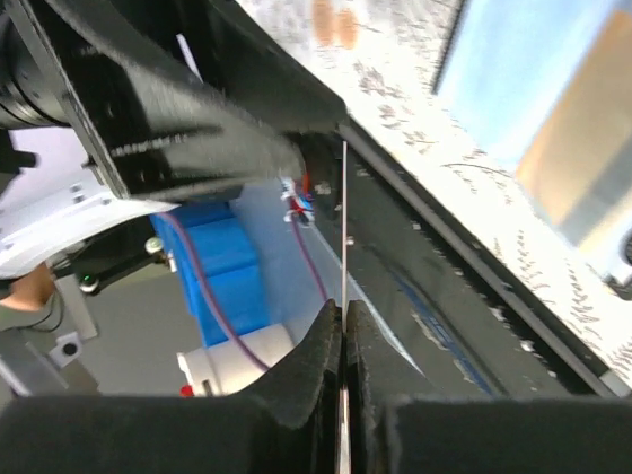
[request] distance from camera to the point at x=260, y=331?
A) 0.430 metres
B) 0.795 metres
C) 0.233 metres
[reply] B
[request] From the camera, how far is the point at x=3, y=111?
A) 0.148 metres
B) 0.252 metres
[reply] B
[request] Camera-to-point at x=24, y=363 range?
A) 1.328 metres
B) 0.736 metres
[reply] B
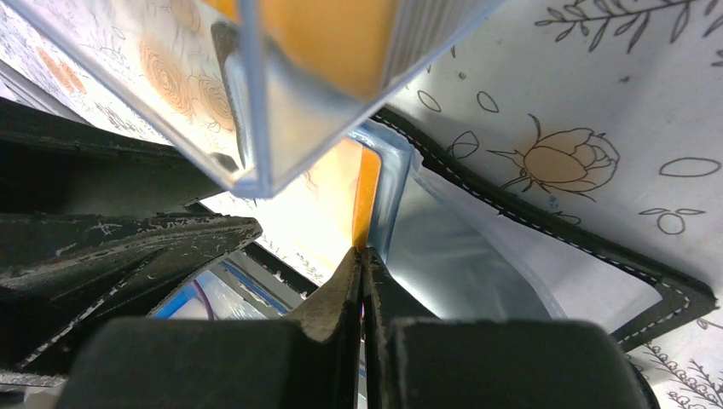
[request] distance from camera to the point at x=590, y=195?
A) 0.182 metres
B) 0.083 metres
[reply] B
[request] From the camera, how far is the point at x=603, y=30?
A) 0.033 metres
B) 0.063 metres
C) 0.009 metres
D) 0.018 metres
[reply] B
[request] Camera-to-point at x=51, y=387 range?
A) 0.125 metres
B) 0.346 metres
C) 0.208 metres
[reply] A
